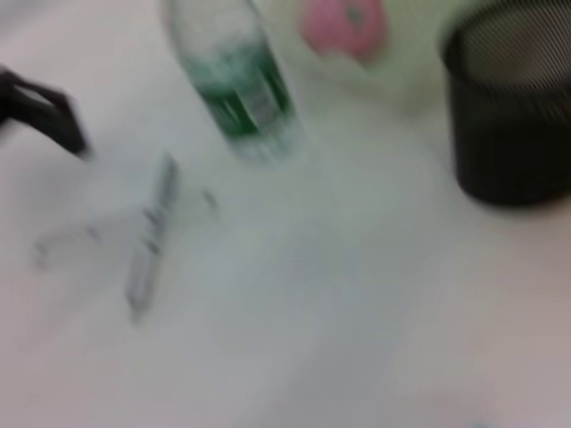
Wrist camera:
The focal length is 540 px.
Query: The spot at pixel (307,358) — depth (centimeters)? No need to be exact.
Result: 31 centimeters
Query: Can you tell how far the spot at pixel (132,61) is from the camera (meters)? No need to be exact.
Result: 0.56 meters
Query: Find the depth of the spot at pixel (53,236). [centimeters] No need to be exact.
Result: 43 centimeters
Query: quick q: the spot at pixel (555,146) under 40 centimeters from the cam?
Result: yes
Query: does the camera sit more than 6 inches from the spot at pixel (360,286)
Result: yes
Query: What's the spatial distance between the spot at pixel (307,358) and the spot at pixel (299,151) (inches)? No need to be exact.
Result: 6 inches
